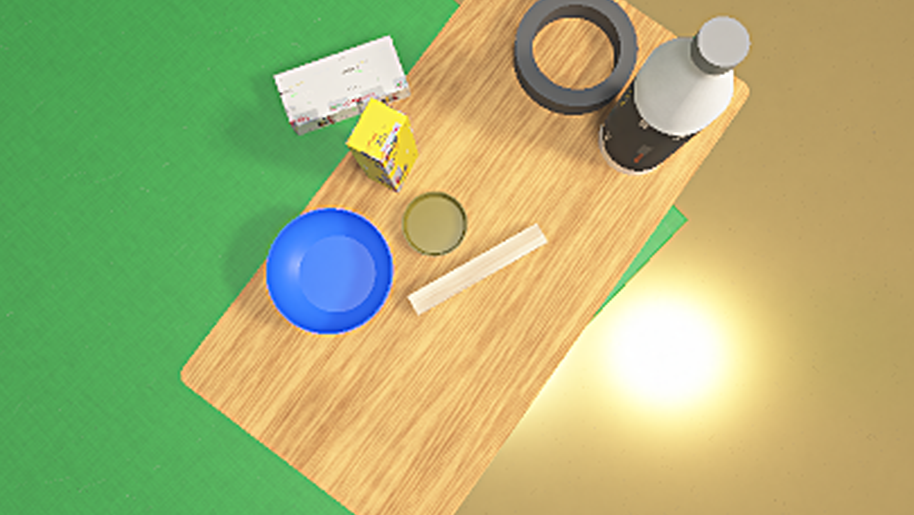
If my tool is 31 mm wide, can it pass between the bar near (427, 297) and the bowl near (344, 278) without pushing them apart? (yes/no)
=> No.
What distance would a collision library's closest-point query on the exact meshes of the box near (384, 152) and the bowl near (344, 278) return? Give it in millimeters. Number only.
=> 35
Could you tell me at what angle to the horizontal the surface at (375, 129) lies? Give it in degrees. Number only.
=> 0
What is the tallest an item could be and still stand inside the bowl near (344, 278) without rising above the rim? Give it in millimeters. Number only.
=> 30
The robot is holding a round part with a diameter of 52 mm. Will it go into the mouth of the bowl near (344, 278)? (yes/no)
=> Yes.
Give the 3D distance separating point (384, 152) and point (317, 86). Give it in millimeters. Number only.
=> 136
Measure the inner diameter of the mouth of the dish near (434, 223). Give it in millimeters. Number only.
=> 54
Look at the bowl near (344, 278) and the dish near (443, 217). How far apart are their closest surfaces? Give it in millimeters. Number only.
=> 20
